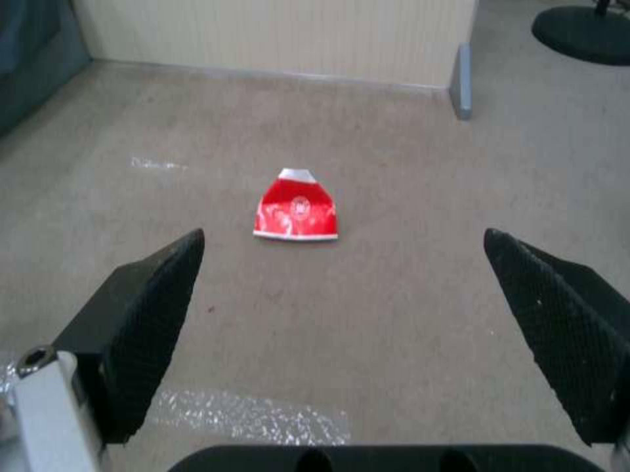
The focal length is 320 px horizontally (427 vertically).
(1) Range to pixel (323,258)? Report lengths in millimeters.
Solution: 589 mm
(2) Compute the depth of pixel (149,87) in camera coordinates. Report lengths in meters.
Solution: 1.001 m
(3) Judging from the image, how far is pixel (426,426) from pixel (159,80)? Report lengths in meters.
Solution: 1.065 m
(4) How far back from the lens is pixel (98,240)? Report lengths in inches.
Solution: 24.1 in
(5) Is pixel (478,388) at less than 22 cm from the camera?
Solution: No
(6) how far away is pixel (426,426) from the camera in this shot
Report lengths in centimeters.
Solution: 42.0 cm
